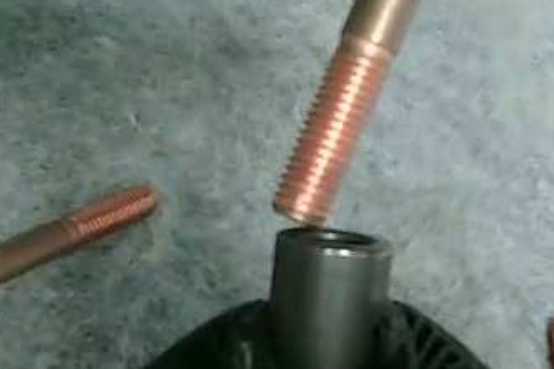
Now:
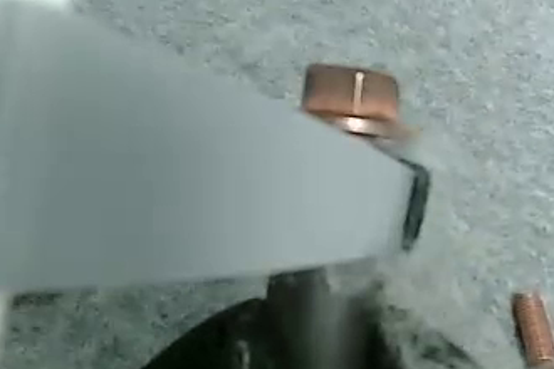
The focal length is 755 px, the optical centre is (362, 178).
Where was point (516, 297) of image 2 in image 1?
[552, 321]
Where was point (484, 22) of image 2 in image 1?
[549, 41]
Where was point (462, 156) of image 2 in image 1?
[514, 172]
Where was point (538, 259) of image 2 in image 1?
out of view
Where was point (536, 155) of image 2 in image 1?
out of view
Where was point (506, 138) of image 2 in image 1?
out of view
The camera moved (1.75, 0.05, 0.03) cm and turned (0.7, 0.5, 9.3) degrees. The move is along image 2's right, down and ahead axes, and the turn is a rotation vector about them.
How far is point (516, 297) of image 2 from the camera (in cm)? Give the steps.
In image 1: (552, 321)
Lens distortion: small
With the camera's turn undone = (552, 321) rotated by (-0.7, -0.5, -9.3) degrees = (567, 298)
Shift in x = 567 − 516 = 51 px
Pixels from centre = 567 − 362 = 205 px
Depth = (focal length × move right − pixels from centre × move ahead) ÷ shift = (755 × 1.75 − 205 × 0.03) ÷ 51 = (1321.25 − 6.15) ÷ 51 = 1315.1 ÷ 51 = 25.8 cm
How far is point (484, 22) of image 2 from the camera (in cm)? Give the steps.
In image 1: (549, 41)
Lens distortion: small
With the camera's turn undone = (549, 41) rotated by (-0.7, -0.5, -9.3) degrees = (518, 23)
Shift in x = 518 − 484 = 34 px
Pixels from centre = 518 − 362 = 156 px
Depth = (focal length × move right − pixels from centre × move ahead) ÷ shift = (755 × 1.75 − 156 × 0.03) ÷ 34 = (1321.25 − 4.68) ÷ 34 = 1316.57 ÷ 34 = 38.7 cm
